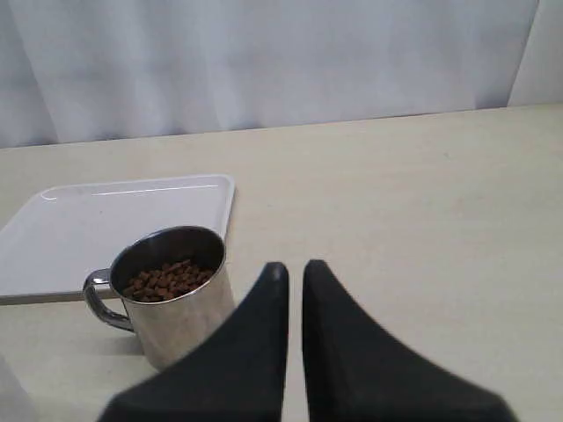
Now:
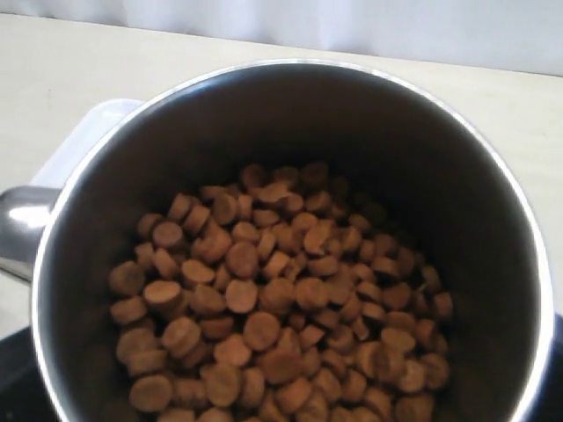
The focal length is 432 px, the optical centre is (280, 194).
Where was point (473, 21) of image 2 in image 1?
[327, 89]
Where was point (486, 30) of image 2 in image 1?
[338, 94]
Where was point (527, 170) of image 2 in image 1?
[386, 175]
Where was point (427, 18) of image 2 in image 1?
[295, 93]
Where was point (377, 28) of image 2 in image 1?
[261, 107]
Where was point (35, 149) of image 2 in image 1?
out of view
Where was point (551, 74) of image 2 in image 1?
[394, 117]
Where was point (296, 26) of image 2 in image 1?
[200, 116]
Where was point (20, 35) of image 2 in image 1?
out of view
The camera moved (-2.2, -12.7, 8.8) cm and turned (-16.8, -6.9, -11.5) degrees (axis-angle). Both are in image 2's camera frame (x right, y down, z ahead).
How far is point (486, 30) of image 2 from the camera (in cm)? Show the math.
In image 1: (338, 94)
Lens distortion: small
Without the rotation = (338, 94) rotated by (16.8, 6.9, 11.5) degrees = (438, -36)
Parallax in y = -36 - 30 = -66 px
Pixels from centre = -36 - 194 = -230 px
Depth = (focal length * move down - pixels from centre * move ahead) / parallax = (432 * (-12.7) - (-230) * 8.8) / (-66) = (-5486.4 - (-2024)) / (-66) = -3462.4 / (-66) = 52.5 cm
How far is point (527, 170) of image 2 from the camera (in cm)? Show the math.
In image 1: (386, 175)
Lens distortion: small
Without the rotation = (386, 175) rotated by (16.8, 6.9, 11.5) degrees = (466, 70)
Parallax in y = 70 - 170 = -100 px
Pixels from centre = 70 - 194 = -124 px
Depth = (focal length * move down - pixels from centre * move ahead) / parallax = (432 * (-12.7) - (-124) * 8.8) / (-100) = (-5486.4 - (-1091.2)) / (-100) = -4395.2 / (-100) = 44.0 cm
